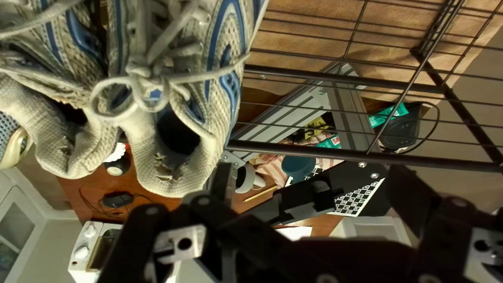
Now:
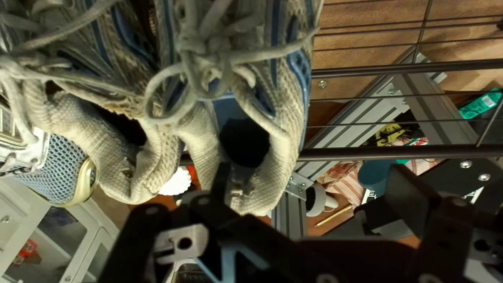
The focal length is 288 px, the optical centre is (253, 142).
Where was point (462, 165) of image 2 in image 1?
[359, 164]
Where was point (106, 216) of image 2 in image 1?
[22, 175]
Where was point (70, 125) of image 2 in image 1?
[10, 103]
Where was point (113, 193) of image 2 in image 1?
[50, 168]
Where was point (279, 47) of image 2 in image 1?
[213, 72]
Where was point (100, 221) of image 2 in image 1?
[14, 179]
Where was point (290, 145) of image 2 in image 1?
[216, 144]
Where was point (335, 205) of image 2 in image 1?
[263, 184]
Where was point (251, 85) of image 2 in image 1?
[186, 98]
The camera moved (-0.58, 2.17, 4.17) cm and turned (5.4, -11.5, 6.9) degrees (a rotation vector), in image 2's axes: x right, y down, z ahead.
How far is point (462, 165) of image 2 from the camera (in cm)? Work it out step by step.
Match in image 1: (359, 164)
Lens distortion: small
Without the rotation = (359, 164) rotated by (-5.4, 11.5, -6.9) degrees = (436, 177)
Parallax in x = 436 - 462 = -26 px
Pixels from centre = 436 - 253 = 183 px
Depth = (focal length * move right - pixels from centre * move ahead) / parallax = (288 * (-0.58) - 183 * 4.17) / (-26) = (-167.04 - 763.11) / (-26) = -930.15 / (-26) = 35.8 cm
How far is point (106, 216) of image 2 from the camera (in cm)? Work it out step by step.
Match in image 1: (22, 175)
Lens distortion: small
Without the rotation = (22, 175) rotated by (-5.4, 11.5, -6.9) degrees = (108, 219)
Parallax in y = 219 - 216 = 3 px, too small to triangulate
Depth ~ 233.9 cm
